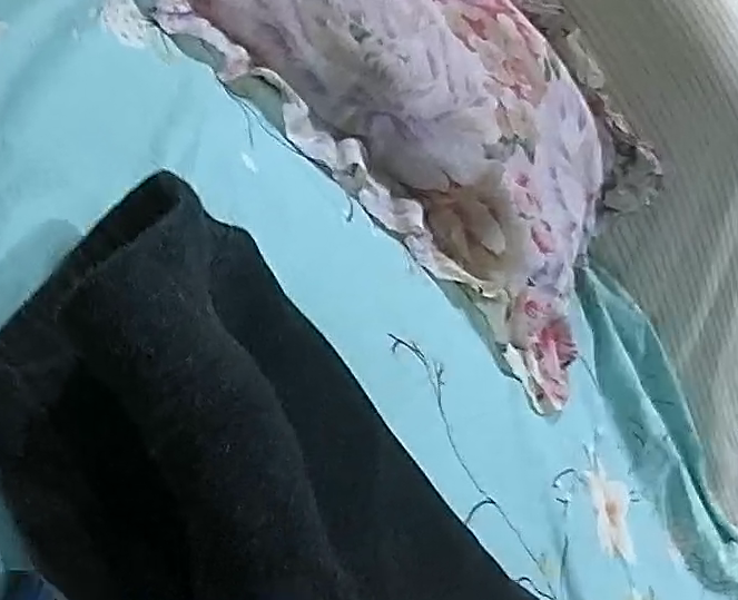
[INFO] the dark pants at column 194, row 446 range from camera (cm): 12.9
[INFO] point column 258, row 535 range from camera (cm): 12.6
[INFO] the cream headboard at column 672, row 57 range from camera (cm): 57.0
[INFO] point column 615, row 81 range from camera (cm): 58.8
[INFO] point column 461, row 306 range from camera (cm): 48.1
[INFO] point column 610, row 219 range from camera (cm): 65.5
